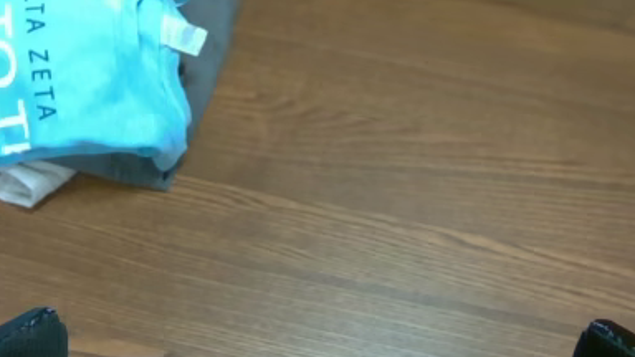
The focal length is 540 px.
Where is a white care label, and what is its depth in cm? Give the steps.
Position in the image: (184, 37)
Endpoints: (162, 27), (202, 44)
Size in pixels = √((202 - 162)² + (44 - 27)²) = 43 px
Real size ≈ 4.0 cm
Distance = focal length × real size / size in pixels = 540 × 4.0 / 43 = 50.2 cm
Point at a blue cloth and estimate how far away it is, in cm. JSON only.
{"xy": [42, 66], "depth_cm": 42.9}
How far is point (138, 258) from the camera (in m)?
0.471
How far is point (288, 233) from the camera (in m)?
0.506
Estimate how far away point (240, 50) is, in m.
0.628
